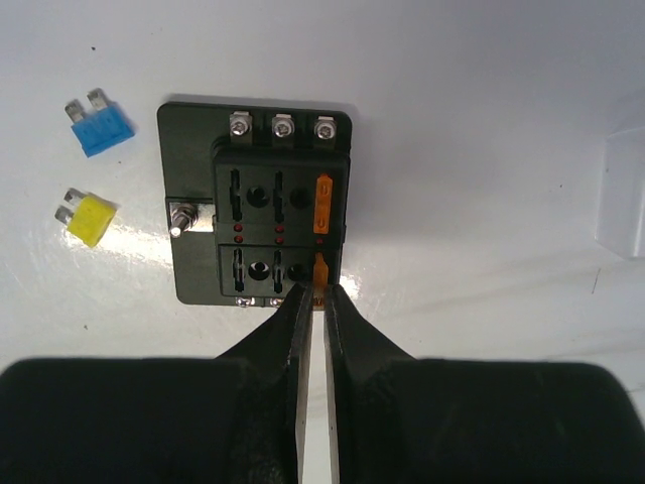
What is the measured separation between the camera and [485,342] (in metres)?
0.196

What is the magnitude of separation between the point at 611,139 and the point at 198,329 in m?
0.193

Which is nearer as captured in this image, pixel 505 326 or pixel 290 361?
pixel 290 361

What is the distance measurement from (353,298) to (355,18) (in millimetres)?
113

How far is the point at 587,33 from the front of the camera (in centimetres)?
13.7

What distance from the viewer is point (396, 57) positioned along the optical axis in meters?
0.139

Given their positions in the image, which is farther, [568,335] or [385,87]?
[568,335]

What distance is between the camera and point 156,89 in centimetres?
14.1

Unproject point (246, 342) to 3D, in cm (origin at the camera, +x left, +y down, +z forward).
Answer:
(1.8, 2.2, 8.8)

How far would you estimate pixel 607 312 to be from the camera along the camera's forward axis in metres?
0.191

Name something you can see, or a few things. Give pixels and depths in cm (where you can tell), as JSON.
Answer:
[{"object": "clear cover", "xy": [622, 192]}, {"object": "black fuse box", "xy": [257, 217], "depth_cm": 14.2}]

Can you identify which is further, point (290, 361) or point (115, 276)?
point (115, 276)

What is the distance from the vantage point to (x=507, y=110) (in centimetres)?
14.8

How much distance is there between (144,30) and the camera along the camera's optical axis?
0.133 m

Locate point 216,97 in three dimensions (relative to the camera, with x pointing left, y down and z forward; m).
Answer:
(0.039, -0.053, 0.142)

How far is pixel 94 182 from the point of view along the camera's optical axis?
155 millimetres

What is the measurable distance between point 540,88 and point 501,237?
0.061 meters

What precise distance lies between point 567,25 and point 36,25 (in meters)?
0.181
